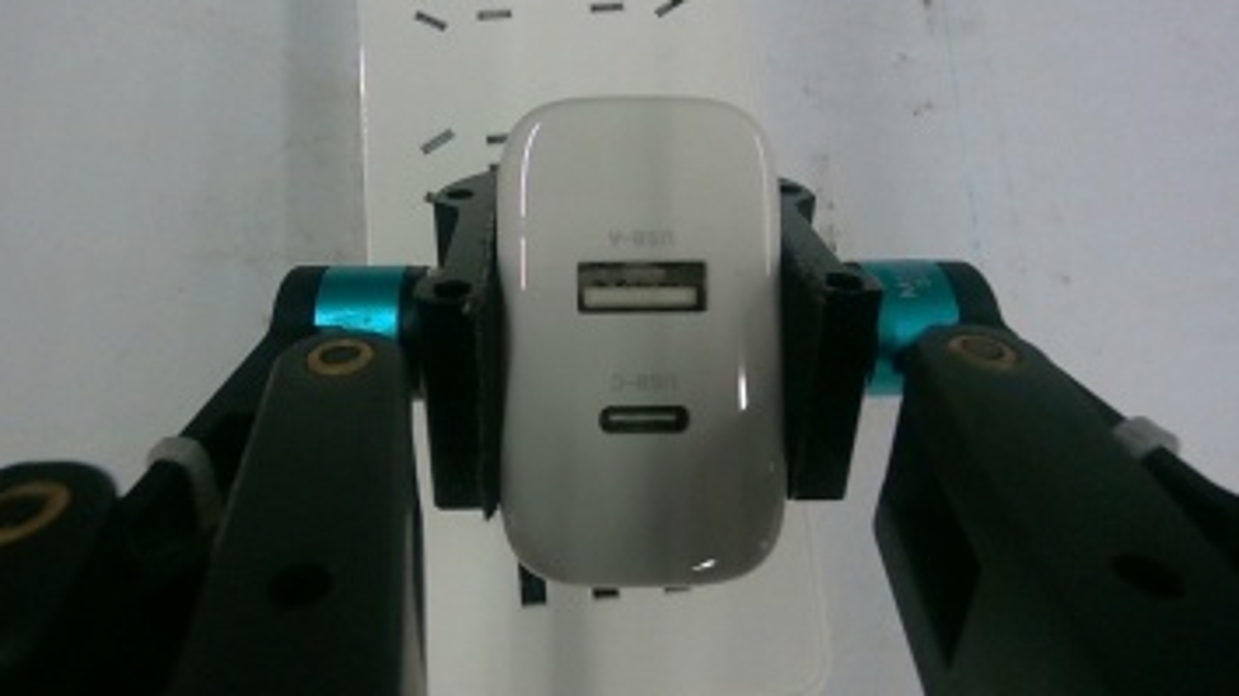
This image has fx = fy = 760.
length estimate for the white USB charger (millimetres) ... 61
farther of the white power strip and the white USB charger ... white power strip
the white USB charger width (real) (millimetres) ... 34
